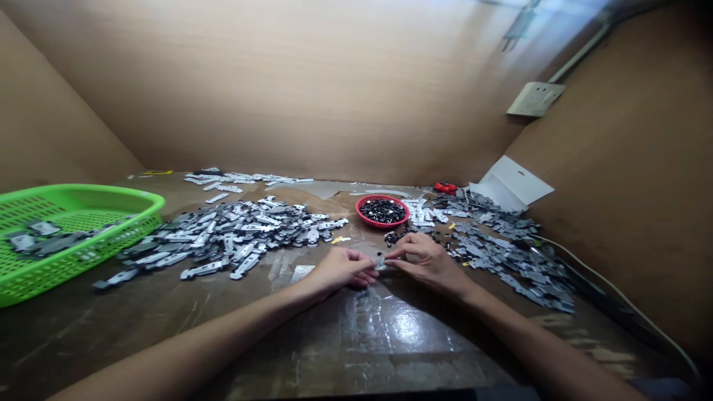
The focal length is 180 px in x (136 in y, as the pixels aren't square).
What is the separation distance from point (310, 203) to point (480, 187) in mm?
619

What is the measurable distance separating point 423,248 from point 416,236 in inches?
1.50

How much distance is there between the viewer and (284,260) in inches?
13.34

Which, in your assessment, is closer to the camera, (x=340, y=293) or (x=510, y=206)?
(x=340, y=293)

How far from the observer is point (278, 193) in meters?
0.55

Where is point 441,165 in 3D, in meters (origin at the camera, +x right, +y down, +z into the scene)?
(0.288, -0.159, 0.626)

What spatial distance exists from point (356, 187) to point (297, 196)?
208mm

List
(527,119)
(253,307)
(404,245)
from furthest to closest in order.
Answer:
1. (527,119)
2. (404,245)
3. (253,307)

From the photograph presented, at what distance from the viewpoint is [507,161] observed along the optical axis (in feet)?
1.88

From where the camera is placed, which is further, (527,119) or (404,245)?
(527,119)

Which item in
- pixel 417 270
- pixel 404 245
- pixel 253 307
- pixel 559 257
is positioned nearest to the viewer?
pixel 253 307

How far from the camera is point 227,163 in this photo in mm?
594

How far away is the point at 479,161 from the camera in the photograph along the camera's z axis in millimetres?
615

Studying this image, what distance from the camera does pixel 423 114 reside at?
481 millimetres

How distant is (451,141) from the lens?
0.55 metres

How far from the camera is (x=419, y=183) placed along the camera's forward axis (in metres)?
0.69

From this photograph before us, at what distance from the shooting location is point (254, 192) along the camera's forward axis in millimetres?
540

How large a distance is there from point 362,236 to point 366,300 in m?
0.17

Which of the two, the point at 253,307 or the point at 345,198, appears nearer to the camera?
the point at 253,307

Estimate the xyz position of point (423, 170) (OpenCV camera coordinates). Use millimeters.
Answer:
(229, -139, 639)

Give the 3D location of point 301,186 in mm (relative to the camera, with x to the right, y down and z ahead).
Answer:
(-204, -58, 604)

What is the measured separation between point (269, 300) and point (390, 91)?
582 mm

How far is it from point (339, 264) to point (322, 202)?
0.983ft
